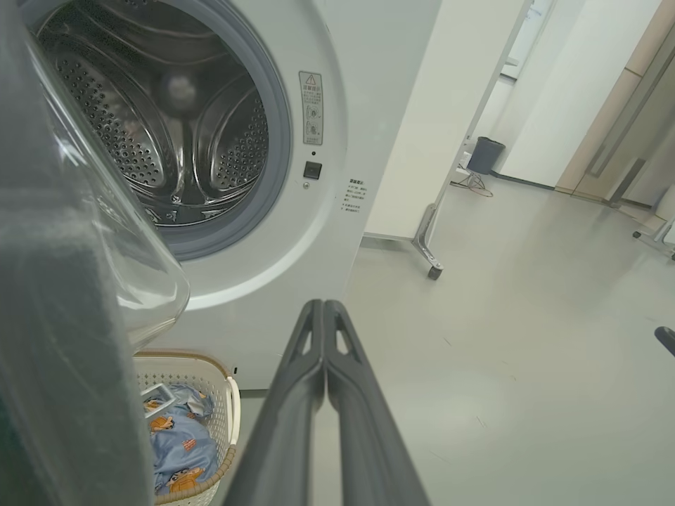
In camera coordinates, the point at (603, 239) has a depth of 94 in.
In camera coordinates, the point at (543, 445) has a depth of 31 in.
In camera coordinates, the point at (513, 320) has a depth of 47 in.
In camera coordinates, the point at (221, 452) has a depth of 19 in.
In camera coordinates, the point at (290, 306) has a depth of 22 in.
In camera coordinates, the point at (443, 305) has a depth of 46 in.
